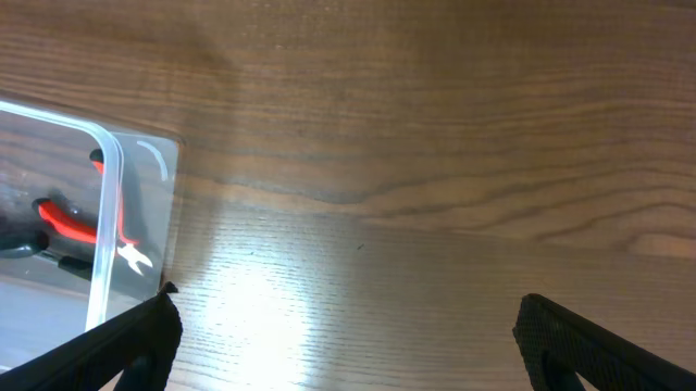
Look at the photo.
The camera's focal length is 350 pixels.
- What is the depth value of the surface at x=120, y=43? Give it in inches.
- 11.2 in
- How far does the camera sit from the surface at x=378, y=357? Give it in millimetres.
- 315 mm
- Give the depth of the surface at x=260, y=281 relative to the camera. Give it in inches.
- 12.2 in
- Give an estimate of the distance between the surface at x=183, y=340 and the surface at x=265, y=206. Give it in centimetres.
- 15.0 cm
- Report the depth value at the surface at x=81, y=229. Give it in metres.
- 0.300 m
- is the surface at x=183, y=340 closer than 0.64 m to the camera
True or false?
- true
